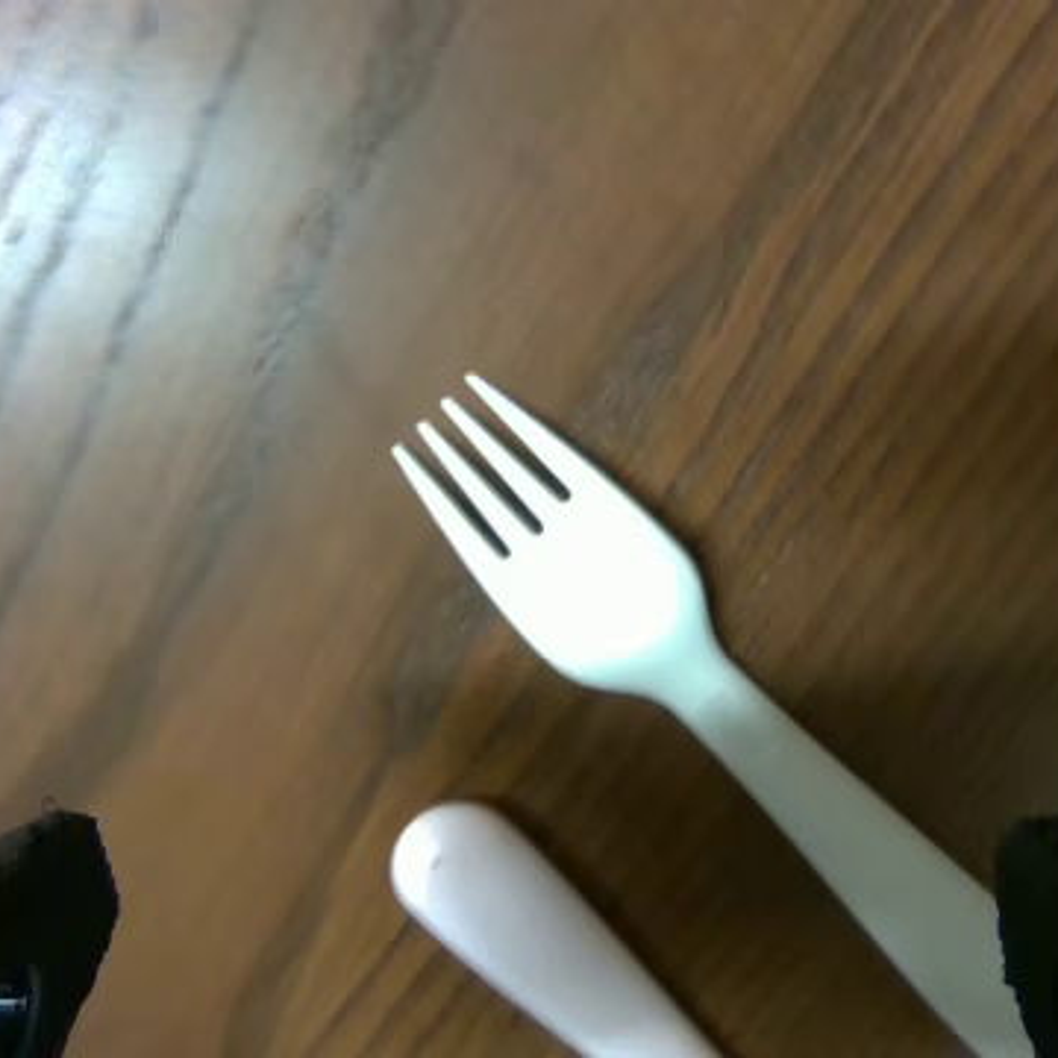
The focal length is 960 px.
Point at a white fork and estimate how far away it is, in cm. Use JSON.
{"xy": [598, 589], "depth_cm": 14.5}
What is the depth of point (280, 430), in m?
0.146
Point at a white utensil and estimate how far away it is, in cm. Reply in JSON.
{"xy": [486, 894], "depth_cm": 16.2}
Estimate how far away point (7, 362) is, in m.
0.142
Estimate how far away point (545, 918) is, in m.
0.166
